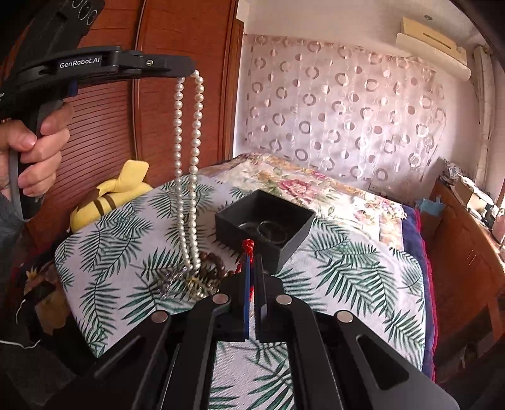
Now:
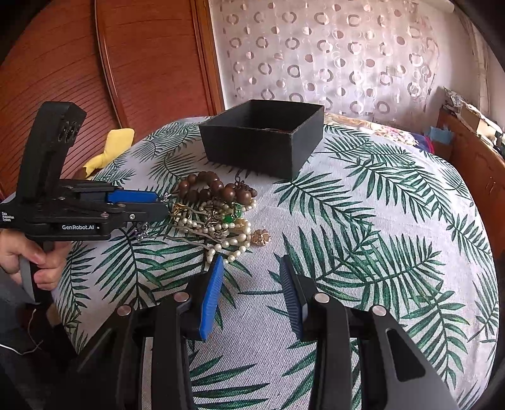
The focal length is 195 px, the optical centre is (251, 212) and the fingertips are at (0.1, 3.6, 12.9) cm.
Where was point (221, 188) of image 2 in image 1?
[225, 276]
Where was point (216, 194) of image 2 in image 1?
[221, 278]
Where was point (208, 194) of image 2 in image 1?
[215, 275]
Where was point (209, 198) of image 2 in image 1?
[215, 277]
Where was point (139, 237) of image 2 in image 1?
[160, 294]
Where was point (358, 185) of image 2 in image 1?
[322, 284]
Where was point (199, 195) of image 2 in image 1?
[207, 273]
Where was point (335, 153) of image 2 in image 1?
[314, 252]
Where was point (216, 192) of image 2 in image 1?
[222, 278]
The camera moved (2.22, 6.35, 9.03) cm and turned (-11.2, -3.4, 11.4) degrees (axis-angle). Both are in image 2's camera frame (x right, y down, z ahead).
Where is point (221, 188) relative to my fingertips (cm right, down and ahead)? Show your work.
Same point in image 1: (225, 276)
Lens distortion: too large to triangulate
Depth: about 17.9 cm
Right of the camera = (x - centre x) * depth / focal length = (221 - 251) * 17.9 / 195 = -2.8 cm
Down from the camera = (y - centre y) * depth / focal length = (188 - 212) * 17.9 / 195 = -2.2 cm
Offset = (right, down, depth) - fingertips = (-2.8, -2.2, 17.9) - (0.1, 3.6, 12.9) = (-2.9, -5.8, 5.0) cm
Between the fingers? no
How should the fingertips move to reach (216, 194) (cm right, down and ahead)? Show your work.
Same point in image 1: (221, 278)
Lens distortion: too large to triangulate
Depth: about 18.3 cm
Right of the camera = (x - centre x) * depth / focal length = (216 - 251) * 18.3 / 195 = -3.3 cm
Down from the camera = (y - centre y) * depth / focal length = (194 - 212) * 18.3 / 195 = -1.7 cm
Offset = (right, down, depth) - fingertips = (-3.3, -1.7, 18.3) - (0.1, 3.6, 12.9) = (-3.4, -5.3, 5.4) cm
Between the fingers? no
